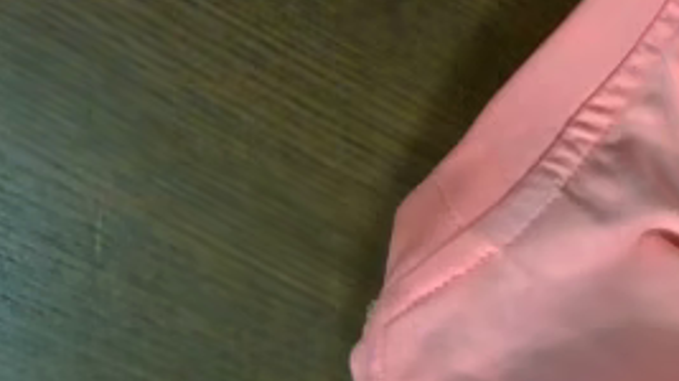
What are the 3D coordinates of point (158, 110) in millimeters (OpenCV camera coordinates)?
(-36, -16, 183)

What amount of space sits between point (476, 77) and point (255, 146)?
0.048 metres

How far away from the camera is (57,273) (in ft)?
0.637

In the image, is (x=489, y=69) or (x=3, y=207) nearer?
(x=489, y=69)

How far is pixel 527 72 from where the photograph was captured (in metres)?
0.167

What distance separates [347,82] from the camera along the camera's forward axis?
175 mm

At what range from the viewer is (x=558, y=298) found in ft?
0.579

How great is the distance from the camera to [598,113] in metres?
0.168

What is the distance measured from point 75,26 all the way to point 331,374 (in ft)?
0.292

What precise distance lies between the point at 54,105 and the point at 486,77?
8.9cm

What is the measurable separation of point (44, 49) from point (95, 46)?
0.010 m

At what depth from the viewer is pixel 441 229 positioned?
0.577 ft

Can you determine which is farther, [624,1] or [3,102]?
[3,102]

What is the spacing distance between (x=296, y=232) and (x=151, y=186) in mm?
31

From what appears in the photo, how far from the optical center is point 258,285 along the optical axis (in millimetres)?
187

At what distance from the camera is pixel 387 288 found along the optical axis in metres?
0.180

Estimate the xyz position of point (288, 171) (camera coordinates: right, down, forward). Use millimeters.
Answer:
(-10, -4, 181)

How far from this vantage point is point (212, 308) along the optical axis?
0.624ft

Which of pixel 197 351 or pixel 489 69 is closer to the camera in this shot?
pixel 489 69

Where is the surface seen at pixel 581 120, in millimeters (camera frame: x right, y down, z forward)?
(50, -15, 169)

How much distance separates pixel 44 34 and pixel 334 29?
5.8 centimetres
